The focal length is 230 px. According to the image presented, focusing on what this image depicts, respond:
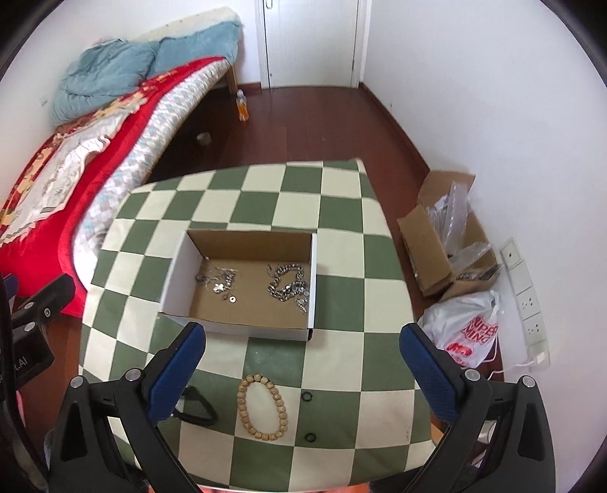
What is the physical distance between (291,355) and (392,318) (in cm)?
14.0

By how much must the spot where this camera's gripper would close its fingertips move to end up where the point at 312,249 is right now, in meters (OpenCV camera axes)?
(0.011, -0.046, 0.136)

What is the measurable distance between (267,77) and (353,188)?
1.979 meters

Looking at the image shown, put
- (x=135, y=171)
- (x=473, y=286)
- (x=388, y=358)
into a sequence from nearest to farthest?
(x=388, y=358)
(x=135, y=171)
(x=473, y=286)

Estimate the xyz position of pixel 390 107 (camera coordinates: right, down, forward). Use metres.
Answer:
(0.614, -1.045, 1.297)

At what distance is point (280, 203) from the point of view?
39.1 centimetres

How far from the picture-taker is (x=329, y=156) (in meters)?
1.134

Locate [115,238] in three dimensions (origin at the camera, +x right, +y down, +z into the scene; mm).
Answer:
(-376, -39, 360)

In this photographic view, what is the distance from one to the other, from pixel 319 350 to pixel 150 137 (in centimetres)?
78.0

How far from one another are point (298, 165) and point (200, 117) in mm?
1555

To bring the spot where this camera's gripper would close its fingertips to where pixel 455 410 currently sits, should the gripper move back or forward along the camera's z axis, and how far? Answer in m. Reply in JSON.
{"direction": "back", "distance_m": 0.077}

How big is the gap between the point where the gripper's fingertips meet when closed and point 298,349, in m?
0.162

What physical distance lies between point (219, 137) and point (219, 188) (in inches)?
43.57

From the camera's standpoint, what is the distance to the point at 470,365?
0.555m

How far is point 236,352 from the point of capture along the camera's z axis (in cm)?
27.0

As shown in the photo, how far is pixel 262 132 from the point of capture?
127.3 cm

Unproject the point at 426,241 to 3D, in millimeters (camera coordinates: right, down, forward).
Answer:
(401, -54, 678)

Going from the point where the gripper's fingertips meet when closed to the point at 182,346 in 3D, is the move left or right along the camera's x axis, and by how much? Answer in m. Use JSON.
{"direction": "left", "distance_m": 0.050}

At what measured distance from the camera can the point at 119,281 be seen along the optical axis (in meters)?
0.314

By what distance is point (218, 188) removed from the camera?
41.3 centimetres

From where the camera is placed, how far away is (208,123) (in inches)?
54.19

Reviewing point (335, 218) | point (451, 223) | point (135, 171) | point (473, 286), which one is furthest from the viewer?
point (451, 223)

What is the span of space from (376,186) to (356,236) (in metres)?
0.782

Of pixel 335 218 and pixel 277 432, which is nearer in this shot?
pixel 277 432

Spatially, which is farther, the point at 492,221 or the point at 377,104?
the point at 377,104

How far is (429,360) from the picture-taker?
7.5cm

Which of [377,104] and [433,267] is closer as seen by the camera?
[433,267]
